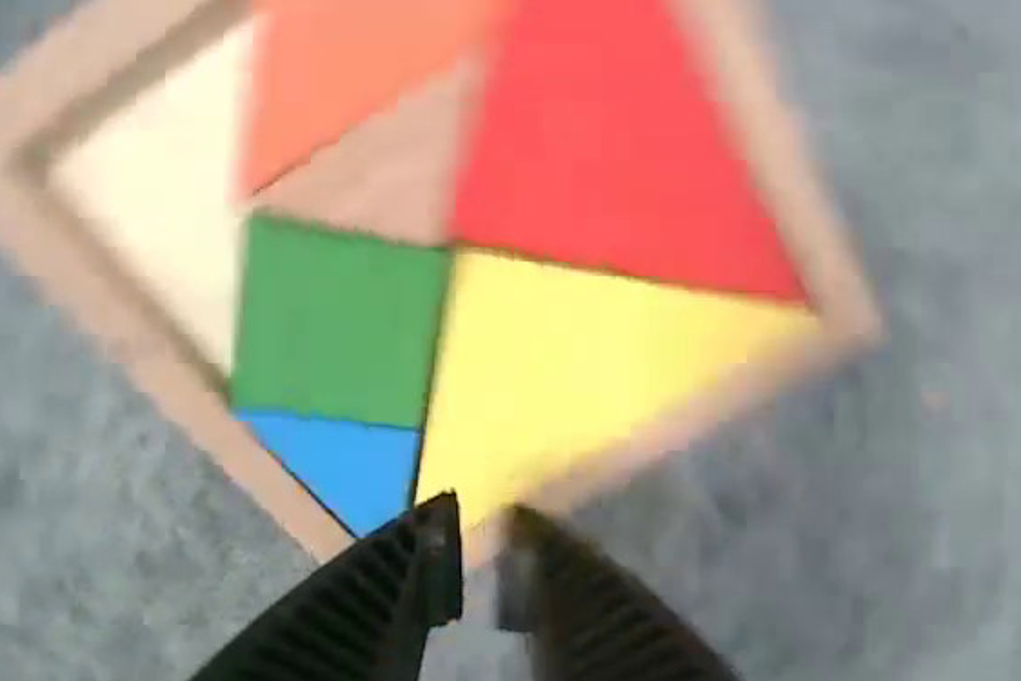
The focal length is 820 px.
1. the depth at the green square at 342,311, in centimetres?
14.7
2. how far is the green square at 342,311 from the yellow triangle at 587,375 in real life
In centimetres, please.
4.8
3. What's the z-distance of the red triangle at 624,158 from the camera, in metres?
0.141
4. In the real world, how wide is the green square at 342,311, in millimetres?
34
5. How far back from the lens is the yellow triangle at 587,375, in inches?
6.3
